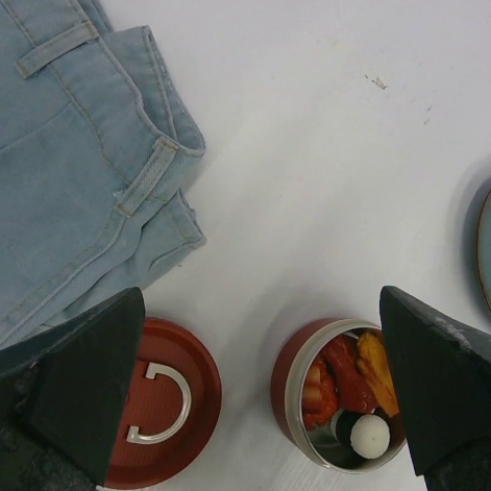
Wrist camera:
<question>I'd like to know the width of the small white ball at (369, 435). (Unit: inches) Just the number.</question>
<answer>1.2</answer>
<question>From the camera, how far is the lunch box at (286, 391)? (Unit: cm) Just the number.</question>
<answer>30.0</answer>
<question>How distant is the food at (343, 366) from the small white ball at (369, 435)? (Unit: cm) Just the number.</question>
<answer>5.3</answer>
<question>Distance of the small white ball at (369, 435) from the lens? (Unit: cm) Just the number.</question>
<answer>30.5</answer>
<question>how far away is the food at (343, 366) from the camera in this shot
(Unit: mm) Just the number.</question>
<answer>318</answer>
